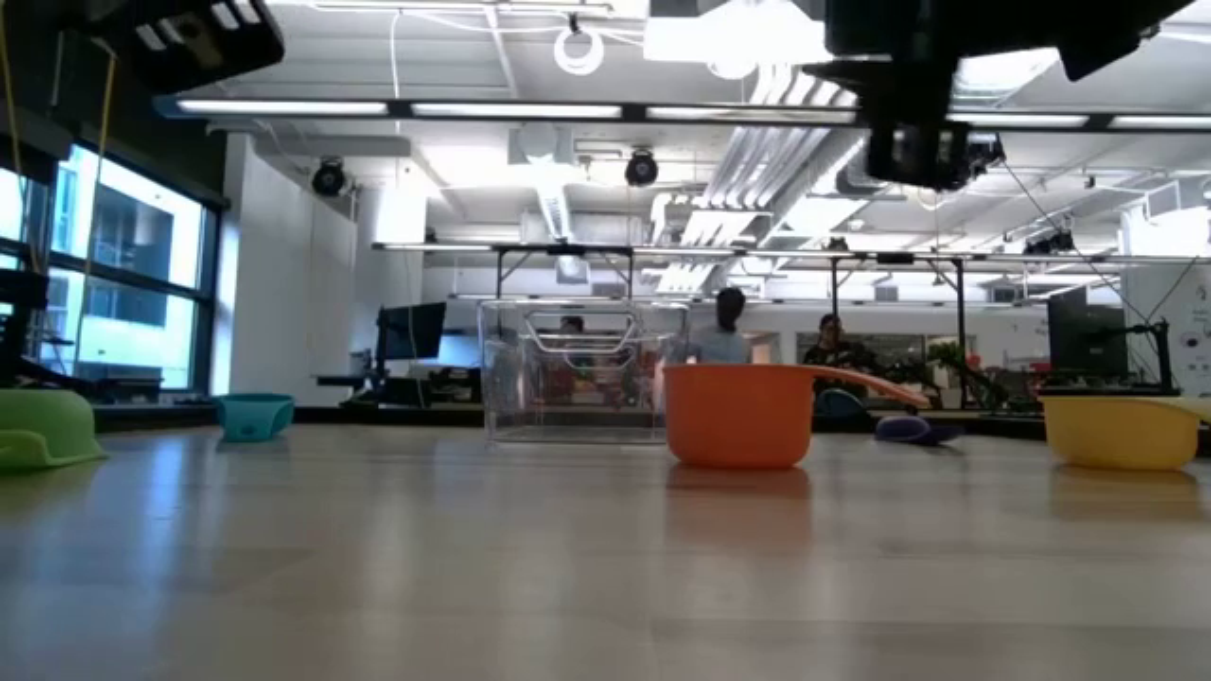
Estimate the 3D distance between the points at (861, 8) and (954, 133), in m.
0.106
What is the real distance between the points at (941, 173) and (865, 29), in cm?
10.7
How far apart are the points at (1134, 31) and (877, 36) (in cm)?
13.5
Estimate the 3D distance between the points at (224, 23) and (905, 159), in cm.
33.7
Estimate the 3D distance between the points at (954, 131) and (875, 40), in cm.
8.9
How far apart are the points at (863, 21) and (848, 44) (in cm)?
1.4
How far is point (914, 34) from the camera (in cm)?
32.8
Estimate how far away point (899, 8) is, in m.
0.349
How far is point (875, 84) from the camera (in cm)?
29.7
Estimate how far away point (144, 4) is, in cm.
21.3
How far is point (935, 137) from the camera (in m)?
0.339
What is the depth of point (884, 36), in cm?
35.9
